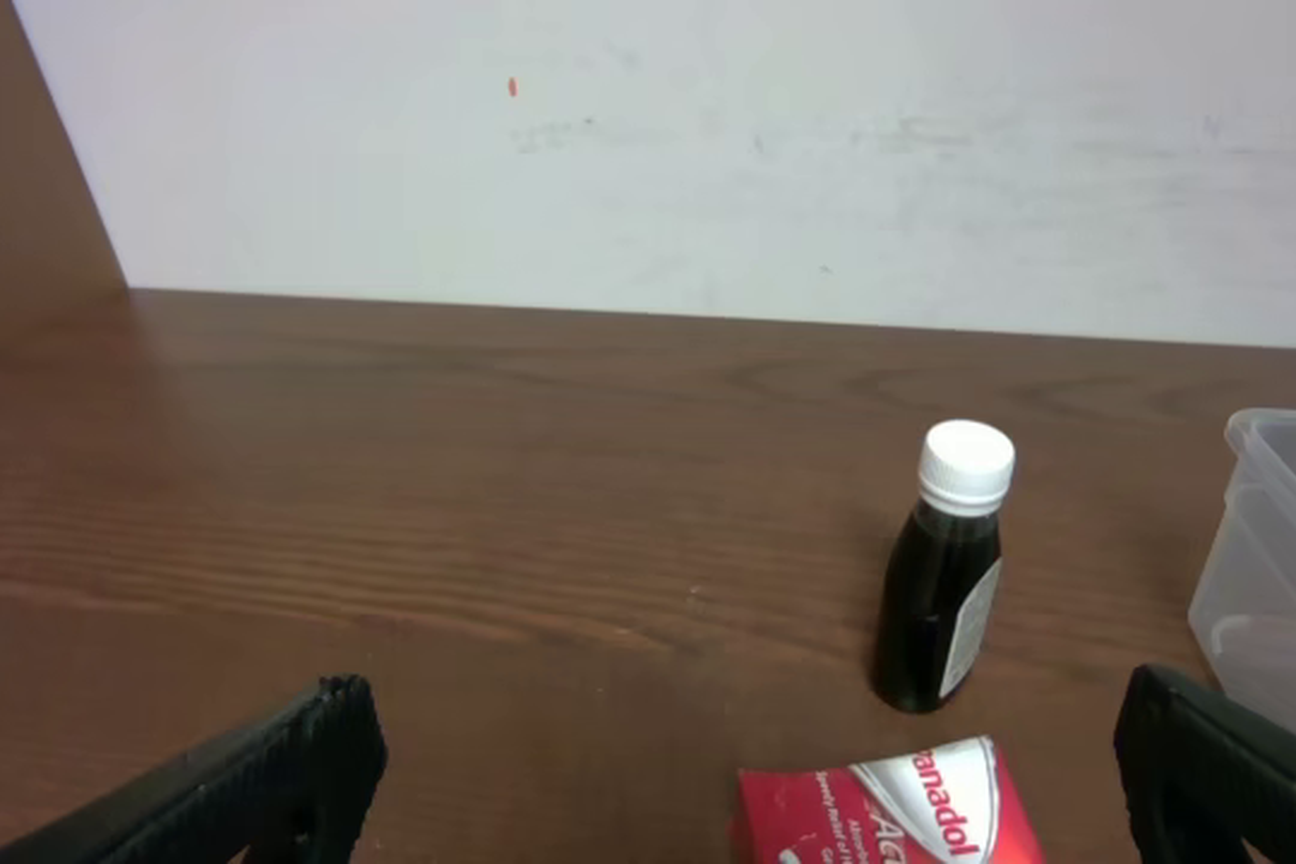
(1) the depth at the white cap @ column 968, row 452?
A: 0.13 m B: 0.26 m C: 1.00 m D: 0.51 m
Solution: B
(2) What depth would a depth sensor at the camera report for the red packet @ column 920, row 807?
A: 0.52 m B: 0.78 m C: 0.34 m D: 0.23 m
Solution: D
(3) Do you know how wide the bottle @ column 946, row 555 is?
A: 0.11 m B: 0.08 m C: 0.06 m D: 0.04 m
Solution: D
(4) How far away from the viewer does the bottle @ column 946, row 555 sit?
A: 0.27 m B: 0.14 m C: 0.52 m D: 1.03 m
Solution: A
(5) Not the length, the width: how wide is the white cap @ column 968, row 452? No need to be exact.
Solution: 0.03 m
